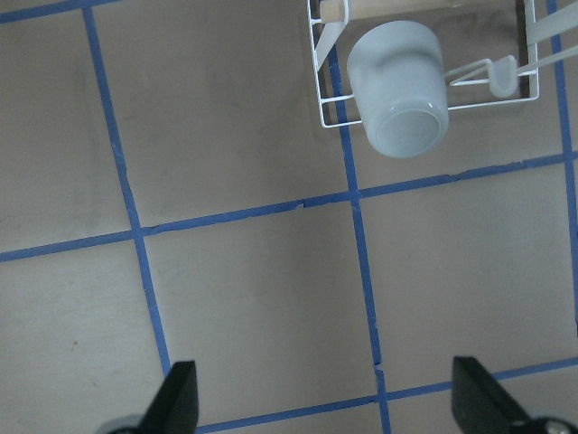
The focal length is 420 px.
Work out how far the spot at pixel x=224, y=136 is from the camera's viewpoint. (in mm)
442
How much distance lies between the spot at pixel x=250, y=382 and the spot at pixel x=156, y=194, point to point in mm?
237
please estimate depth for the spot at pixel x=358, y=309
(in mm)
474
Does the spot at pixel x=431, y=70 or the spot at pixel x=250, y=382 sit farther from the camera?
spot at pixel x=250, y=382
